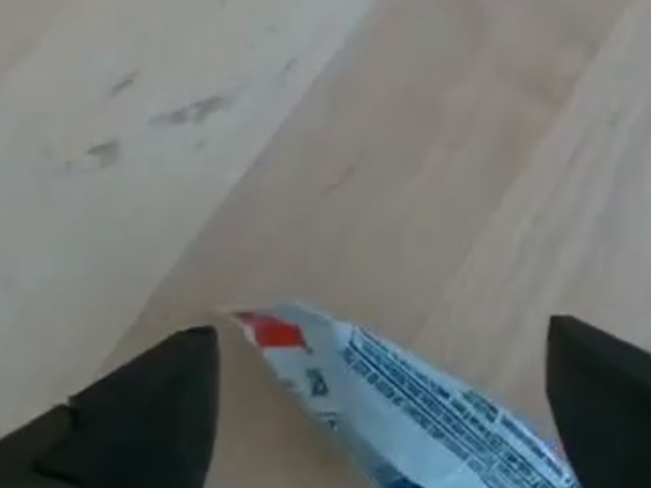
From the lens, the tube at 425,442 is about 120 mm away.
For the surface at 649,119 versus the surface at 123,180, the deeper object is the surface at 649,119.
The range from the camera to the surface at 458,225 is 138 mm.
